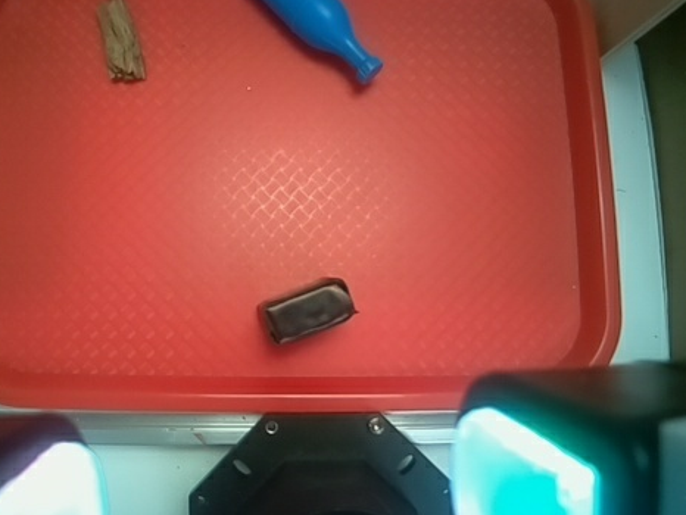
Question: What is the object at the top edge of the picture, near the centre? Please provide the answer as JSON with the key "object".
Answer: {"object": "blue bottle-shaped object"}

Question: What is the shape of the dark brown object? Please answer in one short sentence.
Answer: It is a roughly rectangular block.

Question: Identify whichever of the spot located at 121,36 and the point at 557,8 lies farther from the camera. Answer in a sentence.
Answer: That's the point at 557,8.

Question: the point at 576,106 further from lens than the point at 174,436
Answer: Yes.

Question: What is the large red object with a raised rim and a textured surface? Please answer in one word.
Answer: Tray

